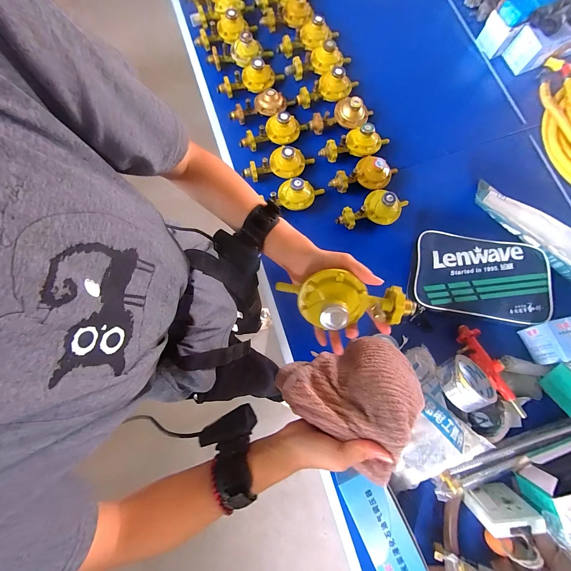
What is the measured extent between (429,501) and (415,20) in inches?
53.47

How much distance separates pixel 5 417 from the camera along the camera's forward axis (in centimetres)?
15.2

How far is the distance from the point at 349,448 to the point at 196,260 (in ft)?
1.025

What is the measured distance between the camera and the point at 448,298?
55.4 centimetres

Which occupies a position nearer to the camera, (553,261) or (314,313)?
(314,313)

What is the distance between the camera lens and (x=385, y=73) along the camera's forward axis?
100.6 centimetres

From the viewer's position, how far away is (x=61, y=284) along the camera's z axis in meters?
0.172

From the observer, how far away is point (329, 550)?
3.751 ft

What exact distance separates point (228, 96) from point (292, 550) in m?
1.762

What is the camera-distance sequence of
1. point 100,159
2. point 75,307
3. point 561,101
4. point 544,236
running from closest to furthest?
point 75,307 → point 100,159 → point 544,236 → point 561,101

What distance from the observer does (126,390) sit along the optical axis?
243 millimetres

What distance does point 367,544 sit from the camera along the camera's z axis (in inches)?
17.11

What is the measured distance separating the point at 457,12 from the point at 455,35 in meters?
0.052

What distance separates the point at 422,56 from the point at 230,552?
2.193 m

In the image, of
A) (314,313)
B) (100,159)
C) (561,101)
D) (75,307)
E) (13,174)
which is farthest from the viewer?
(561,101)

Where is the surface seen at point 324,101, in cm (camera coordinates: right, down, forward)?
(10.3, -48.2, 69.8)

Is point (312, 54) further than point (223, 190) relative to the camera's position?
Yes

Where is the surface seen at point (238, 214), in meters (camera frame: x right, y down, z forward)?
(-0.061, -0.092, 0.349)

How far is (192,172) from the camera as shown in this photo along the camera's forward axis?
1.071ft

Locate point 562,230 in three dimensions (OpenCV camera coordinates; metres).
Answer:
(0.576, -0.114, 0.554)

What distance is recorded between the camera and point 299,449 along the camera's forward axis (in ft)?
0.957

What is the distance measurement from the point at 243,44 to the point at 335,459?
903 mm

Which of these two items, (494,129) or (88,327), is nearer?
(88,327)
